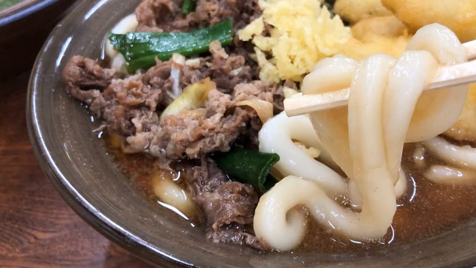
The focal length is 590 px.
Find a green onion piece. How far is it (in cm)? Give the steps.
Position in the image: (168, 44)
Endpoints: (120, 52), (231, 34)
Apparent size = sqrt((231 - 120)^2 + (52 - 34)^2) = 112 px
Actual size ≈ 5.2 cm
Distance = focal length * actual size / apparent size = 590 * 5.2 / 112 = 27.4 cm
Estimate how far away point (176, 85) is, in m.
0.26
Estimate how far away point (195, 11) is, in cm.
29.5
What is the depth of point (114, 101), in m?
0.26
